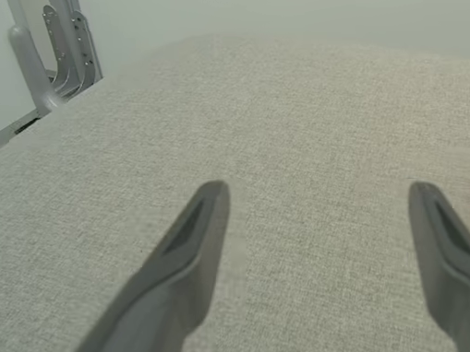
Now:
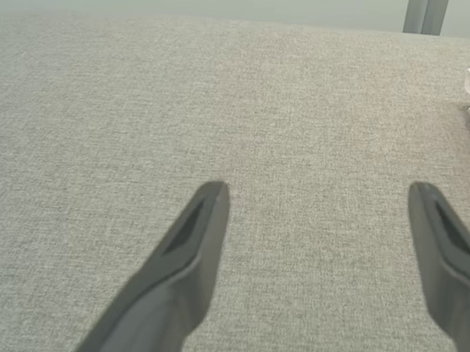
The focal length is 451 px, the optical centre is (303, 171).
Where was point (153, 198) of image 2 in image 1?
[384, 240]
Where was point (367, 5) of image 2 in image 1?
out of view
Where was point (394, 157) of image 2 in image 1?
out of view
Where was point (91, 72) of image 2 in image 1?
[306, 101]
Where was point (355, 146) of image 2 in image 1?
out of view
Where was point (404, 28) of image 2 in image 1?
out of view
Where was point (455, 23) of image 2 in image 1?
out of view
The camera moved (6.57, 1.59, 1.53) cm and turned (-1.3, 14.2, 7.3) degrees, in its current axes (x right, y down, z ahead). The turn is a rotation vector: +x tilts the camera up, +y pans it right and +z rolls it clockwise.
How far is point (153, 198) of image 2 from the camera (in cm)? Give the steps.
Match in image 1: (384, 240)
Lens distortion: small
Without the rotation = (384, 240) rotated by (1.3, -14.2, -7.3) degrees = (279, 225)
Disparity in x = 279 − 153 = 126 px
Pixels from centre = 279 − 303 = -24 px
Depth = (focal length × move right − pixels from centre × move ahead) / disparity = (451 × 6.57 − (-24) × 1.53) / 126 = (2963.07 − (-36.72)) / 126 = 2999.79 / 126 = 23.8 cm
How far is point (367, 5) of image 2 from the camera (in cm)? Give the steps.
Match in image 1: out of view, so can't triangulate
Estimated depth ≈ 75.0 cm
